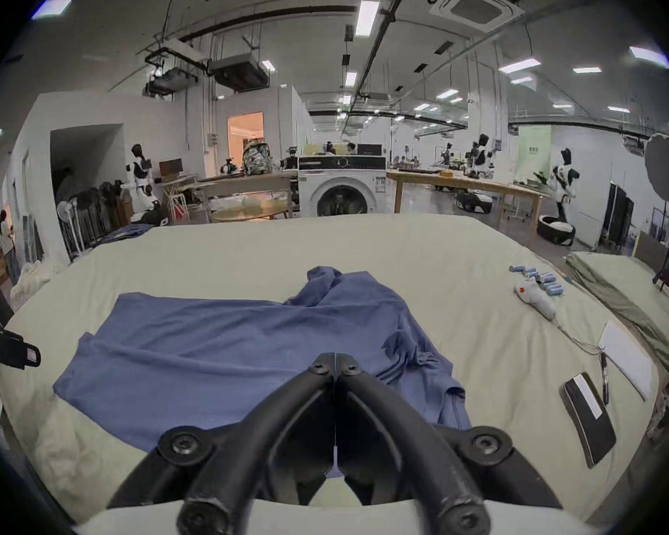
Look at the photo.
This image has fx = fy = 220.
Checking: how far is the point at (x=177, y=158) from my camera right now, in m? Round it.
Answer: 4.35 meters
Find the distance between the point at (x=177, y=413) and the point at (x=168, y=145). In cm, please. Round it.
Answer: 644 centimeters
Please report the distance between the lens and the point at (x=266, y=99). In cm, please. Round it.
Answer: 470 centimeters
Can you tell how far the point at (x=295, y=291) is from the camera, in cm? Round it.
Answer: 44 centimeters
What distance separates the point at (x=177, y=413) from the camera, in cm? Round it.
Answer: 19 centimeters
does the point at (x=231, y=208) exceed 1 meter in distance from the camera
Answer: Yes
